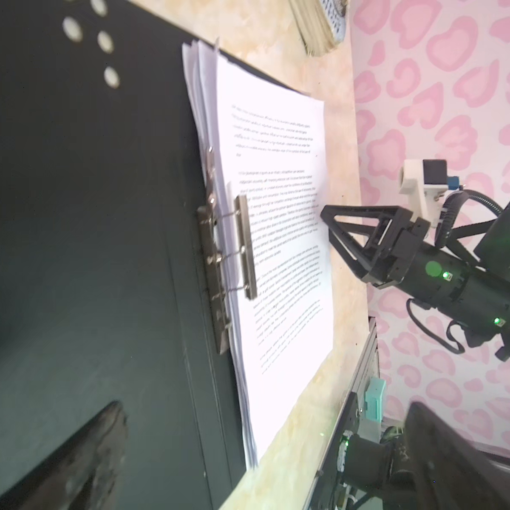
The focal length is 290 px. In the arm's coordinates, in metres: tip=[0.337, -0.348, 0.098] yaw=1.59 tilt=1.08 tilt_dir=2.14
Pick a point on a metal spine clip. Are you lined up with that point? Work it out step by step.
Metal spine clip: pixel (215, 257)
Spot straight below the gripper: (108, 367)
Error right in the picture ≈ 0.068 m
Error up in the picture ≈ 0.051 m
Picture right, in the arm's axes = (cos(yaw), sin(yaw)) = (cos(1.59), sin(1.59)) = (-0.019, 1.000)
Picture up, in the arm's axes = (-sin(yaw), cos(yaw)) = (-1.000, -0.019)
Move = error right · picture right + error up · picture up = 0.068 · (-0.019, 1.000) + 0.051 · (-1.000, -0.019) = (-0.052, 0.067) m
Goal = tip + move = (0.337, -0.348) + (-0.052, 0.067) = (0.285, -0.281) m
Length of the move = √((-0.052)² + 0.067²) = 0.085 m
Lined up (within 0.02 m)? 0.085 ≥ 0.02, so no
